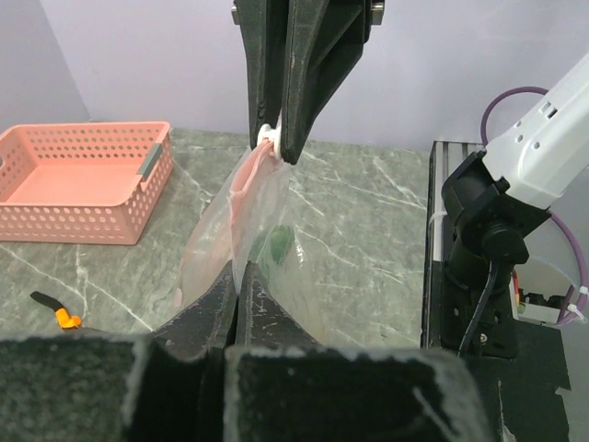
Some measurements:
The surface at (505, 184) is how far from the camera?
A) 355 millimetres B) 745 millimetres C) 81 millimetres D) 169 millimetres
A) 355 millimetres
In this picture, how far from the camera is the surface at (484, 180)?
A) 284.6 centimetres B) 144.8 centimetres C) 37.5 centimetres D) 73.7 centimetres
C) 37.5 centimetres
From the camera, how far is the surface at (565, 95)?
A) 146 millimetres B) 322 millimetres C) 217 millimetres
B) 322 millimetres
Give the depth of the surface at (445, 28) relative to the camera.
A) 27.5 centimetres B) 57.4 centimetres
B) 57.4 centimetres
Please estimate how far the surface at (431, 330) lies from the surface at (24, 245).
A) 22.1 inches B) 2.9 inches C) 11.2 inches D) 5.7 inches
A) 22.1 inches
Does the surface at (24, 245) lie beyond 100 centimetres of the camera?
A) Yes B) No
B) No
